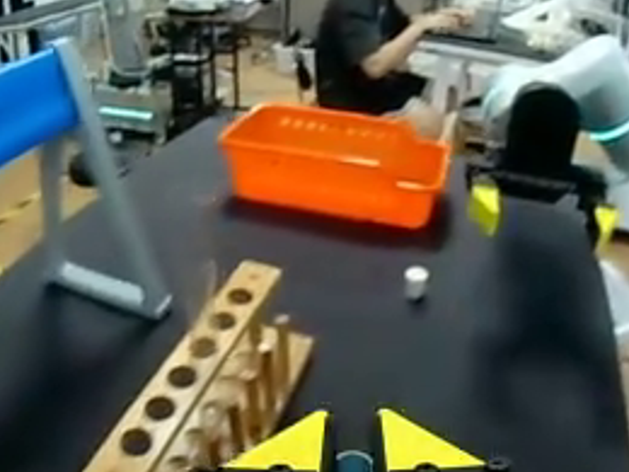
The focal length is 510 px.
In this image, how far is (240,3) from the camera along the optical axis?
7.623 ft

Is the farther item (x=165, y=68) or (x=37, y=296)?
(x=165, y=68)

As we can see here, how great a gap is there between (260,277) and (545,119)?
293 mm

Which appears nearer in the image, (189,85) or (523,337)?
(523,337)

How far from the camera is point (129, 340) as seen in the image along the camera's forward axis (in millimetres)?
470

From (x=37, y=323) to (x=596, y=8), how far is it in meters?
5.401

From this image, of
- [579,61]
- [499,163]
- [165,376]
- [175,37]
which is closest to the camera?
[165,376]

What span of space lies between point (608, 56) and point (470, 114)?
1988 millimetres

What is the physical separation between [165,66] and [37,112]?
2.755 meters

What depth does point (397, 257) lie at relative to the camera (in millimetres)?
595

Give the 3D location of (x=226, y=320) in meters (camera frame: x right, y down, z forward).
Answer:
(-0.068, 0.065, 0.387)

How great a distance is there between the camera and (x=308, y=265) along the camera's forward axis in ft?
1.897

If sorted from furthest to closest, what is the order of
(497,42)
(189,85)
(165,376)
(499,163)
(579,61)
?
(189,85) → (497,42) → (579,61) → (499,163) → (165,376)

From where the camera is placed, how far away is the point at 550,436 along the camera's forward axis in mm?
375

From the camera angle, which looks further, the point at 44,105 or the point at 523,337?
the point at 523,337

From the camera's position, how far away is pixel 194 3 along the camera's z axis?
222.5 cm

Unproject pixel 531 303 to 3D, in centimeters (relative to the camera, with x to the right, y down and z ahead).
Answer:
(23.6, 7.6, 52.4)

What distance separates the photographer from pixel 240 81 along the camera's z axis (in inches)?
147.78

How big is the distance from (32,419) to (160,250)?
0.878 ft

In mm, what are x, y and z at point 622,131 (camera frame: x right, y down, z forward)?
(365, -123, 524)

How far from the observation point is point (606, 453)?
353 mm

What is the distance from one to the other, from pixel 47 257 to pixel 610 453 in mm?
594

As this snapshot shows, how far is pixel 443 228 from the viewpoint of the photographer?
0.648 metres
